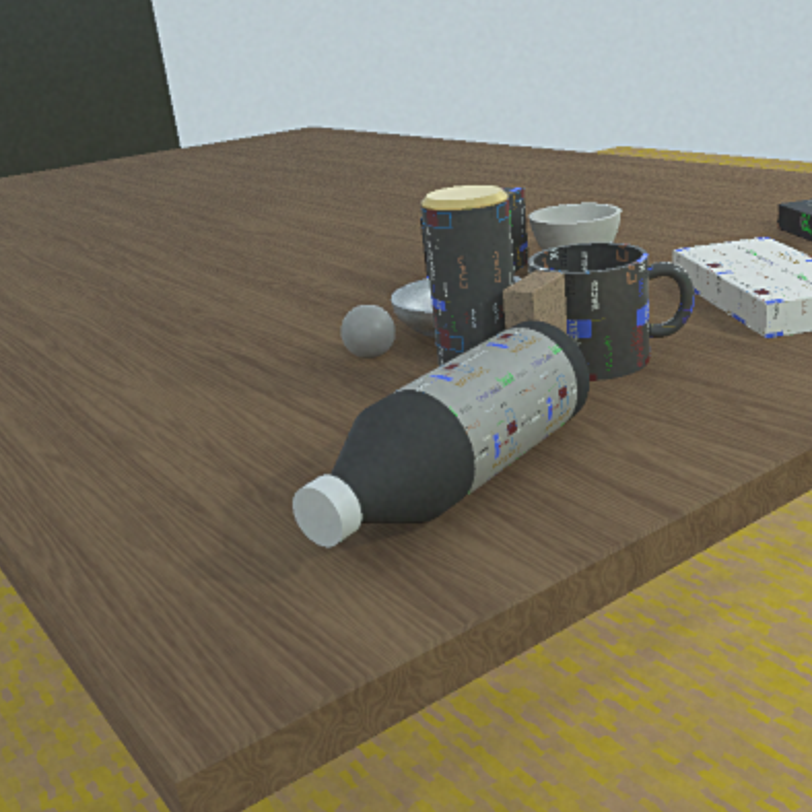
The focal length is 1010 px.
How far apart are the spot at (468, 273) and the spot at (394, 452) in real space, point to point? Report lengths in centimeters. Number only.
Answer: 16.8
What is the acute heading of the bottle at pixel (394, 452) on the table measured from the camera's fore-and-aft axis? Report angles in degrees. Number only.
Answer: 41
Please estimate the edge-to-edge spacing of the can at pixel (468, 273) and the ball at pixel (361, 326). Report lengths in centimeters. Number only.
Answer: 8.3
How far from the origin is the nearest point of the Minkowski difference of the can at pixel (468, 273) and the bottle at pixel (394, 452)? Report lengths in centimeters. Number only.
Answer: 0.6
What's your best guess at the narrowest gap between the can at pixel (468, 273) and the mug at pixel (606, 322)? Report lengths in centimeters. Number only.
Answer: 2.8
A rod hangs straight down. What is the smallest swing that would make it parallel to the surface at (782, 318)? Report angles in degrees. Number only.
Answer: 0
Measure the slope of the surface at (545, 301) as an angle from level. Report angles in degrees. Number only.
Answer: 90
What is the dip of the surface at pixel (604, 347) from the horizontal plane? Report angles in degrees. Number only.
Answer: 90
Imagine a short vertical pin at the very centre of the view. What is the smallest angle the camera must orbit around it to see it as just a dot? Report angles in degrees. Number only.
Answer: 68
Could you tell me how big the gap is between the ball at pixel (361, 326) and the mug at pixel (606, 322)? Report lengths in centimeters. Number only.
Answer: 10.7
